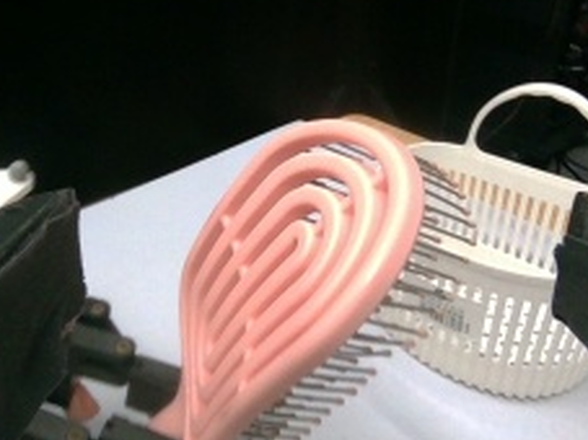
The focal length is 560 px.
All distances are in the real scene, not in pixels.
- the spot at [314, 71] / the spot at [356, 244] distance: 1558 mm
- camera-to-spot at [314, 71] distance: 1619 mm
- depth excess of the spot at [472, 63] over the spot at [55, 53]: 465 mm
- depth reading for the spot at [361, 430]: 331 mm
